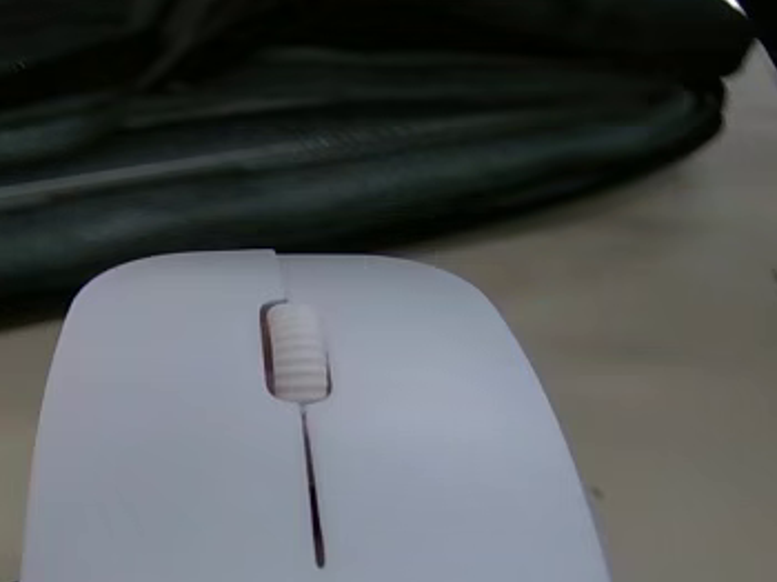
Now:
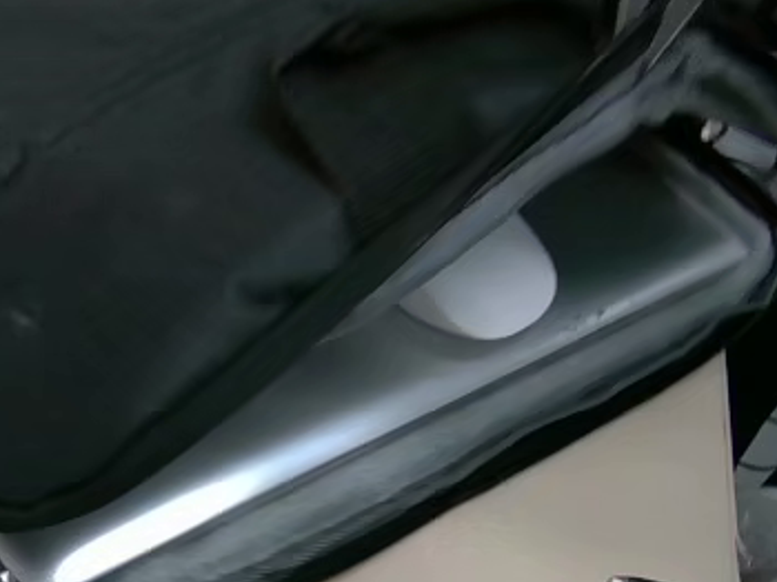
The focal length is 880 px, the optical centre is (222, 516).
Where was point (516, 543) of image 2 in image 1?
out of view
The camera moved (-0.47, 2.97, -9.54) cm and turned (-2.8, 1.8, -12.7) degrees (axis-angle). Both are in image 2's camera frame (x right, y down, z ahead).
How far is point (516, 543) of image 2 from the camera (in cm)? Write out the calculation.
Same point in image 1: out of view, so can't triangulate
Depth ≈ 27.0 cm
